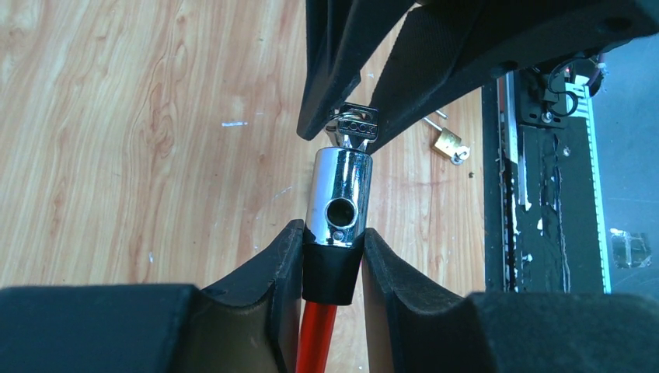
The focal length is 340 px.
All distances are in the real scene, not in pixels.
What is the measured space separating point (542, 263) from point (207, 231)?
0.380 m

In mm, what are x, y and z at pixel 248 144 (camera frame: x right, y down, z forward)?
(-93, -49, 358)

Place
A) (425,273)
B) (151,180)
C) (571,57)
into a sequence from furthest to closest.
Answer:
(571,57)
(425,273)
(151,180)

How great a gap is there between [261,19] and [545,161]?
39.1 centimetres

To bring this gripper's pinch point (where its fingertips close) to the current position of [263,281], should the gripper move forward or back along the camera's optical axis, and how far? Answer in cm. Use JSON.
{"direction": "back", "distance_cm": 6.6}

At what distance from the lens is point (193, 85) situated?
0.360 metres

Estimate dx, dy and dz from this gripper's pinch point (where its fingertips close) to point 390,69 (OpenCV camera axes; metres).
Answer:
(0.026, -0.074, 0.005)

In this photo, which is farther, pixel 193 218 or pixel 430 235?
pixel 430 235

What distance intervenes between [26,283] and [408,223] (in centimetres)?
36.8

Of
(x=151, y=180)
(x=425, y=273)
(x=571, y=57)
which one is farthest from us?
(x=571, y=57)

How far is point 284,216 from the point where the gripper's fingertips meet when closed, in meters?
0.208

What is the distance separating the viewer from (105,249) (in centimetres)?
31.2

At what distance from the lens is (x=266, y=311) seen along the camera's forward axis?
6.3 centimetres

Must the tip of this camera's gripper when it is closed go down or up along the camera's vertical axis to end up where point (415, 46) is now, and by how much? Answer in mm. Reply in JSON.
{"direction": "up", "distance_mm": 79}

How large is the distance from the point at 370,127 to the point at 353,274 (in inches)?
2.41

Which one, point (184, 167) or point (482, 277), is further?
point (482, 277)

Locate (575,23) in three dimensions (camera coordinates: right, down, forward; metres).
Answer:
(0.067, -0.047, 0.093)

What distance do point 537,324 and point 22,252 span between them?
40.6 centimetres

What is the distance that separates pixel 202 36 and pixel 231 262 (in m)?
0.251

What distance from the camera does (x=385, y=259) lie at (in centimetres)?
10.1

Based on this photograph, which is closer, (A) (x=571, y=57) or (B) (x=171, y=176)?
(B) (x=171, y=176)

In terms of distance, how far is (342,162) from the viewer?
0.131 meters

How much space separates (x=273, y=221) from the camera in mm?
347

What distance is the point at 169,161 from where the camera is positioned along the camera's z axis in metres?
0.340

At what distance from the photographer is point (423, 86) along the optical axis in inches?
5.20

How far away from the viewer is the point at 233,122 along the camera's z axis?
36.0 centimetres

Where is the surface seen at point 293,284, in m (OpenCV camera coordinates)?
(-0.012, 0.028, 0.099)
